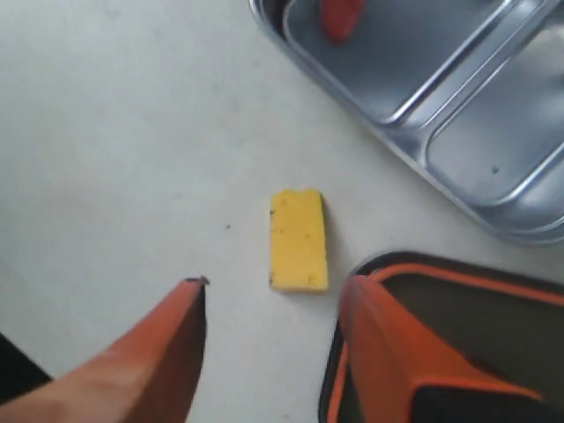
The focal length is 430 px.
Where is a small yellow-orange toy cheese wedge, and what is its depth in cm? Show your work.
Position in the image: (298, 253)
Opposite edges: (270, 240), (325, 240)
Span in the image = 325 - 270 = 55 px
Actual span ≈ 3.3 cm
Depth = focal length × actual span / span in the image = 430 × 3.3 / 55 = 25.8 cm
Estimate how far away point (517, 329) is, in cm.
27.9
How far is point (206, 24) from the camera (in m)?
0.281
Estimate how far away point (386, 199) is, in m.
0.281
